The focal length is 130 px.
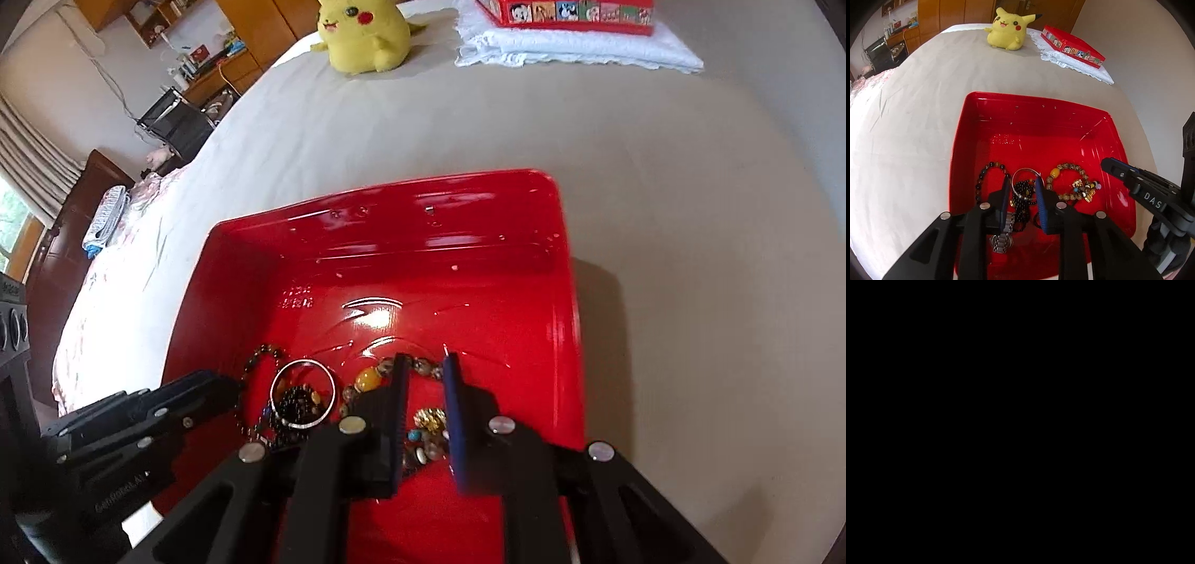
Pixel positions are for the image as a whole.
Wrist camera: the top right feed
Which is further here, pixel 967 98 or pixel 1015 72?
pixel 1015 72

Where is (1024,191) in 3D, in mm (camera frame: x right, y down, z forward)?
(3, 61, 174)

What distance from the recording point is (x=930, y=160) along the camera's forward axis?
170 mm

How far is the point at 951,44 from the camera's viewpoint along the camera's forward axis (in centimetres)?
33.9

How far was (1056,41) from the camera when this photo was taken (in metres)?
0.381

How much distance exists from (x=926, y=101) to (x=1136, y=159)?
0.548 metres

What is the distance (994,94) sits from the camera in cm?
16.8

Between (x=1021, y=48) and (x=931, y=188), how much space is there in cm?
50.0

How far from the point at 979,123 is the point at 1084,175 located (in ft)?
0.655

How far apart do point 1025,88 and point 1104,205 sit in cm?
29.7

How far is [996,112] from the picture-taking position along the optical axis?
0.201 m

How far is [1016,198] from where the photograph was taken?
0.166 metres

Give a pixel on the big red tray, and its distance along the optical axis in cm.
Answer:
(962, 138), 14.5 cm

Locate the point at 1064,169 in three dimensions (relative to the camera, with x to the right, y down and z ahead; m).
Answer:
(0.070, 0.039, 0.212)

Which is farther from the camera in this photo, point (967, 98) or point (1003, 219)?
point (967, 98)

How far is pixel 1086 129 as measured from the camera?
9.91 inches

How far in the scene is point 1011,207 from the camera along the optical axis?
167 mm

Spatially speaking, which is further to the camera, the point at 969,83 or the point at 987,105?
the point at 969,83
